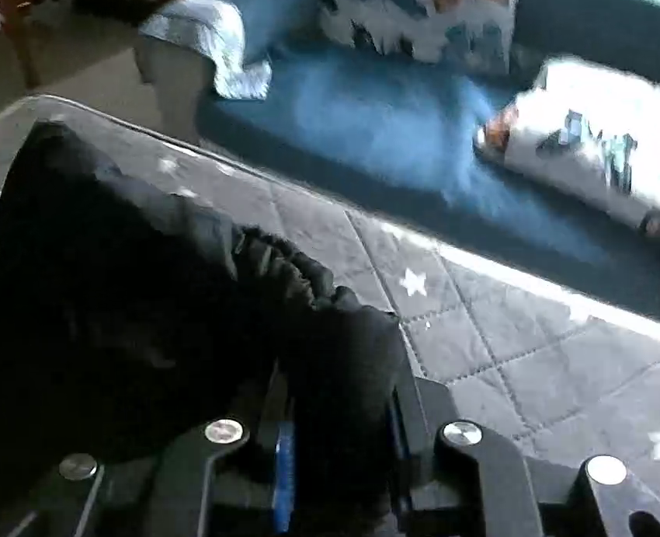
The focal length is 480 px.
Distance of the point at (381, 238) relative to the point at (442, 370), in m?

0.127 meters

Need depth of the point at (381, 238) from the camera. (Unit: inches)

15.1 inches

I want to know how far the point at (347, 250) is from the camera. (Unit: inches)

14.7 inches

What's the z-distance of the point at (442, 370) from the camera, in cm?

30.3 centimeters

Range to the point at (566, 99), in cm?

108.0 centimeters

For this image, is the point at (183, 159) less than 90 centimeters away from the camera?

yep

